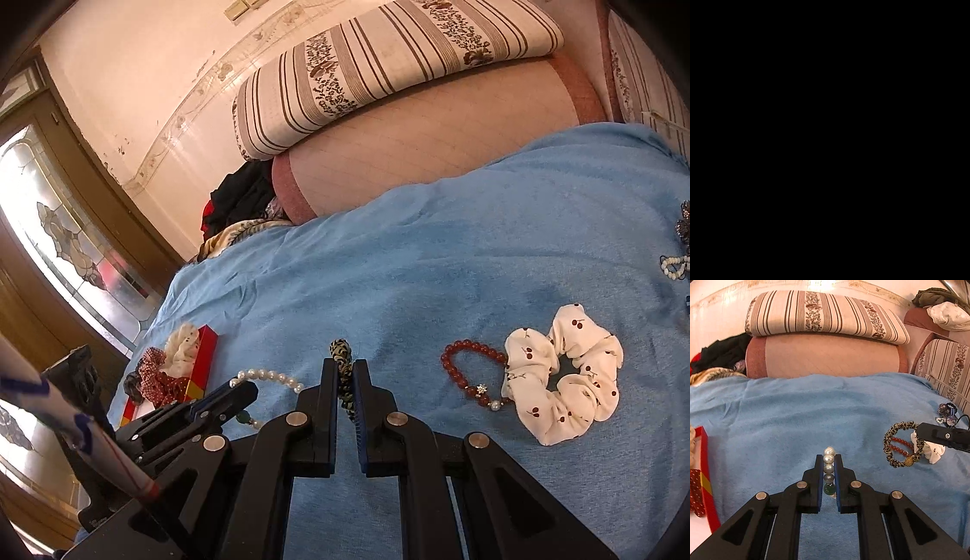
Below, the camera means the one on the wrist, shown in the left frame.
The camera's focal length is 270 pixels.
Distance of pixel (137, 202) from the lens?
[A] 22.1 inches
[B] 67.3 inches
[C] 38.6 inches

C

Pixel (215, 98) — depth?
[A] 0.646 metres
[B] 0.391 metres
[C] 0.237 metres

A

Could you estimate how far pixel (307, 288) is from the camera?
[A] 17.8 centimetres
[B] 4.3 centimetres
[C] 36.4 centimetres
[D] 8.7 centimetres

C

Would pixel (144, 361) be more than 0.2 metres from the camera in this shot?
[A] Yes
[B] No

A

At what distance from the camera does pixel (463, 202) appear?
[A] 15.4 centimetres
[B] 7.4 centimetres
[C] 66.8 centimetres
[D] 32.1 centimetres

D

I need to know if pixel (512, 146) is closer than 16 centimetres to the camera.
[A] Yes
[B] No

B

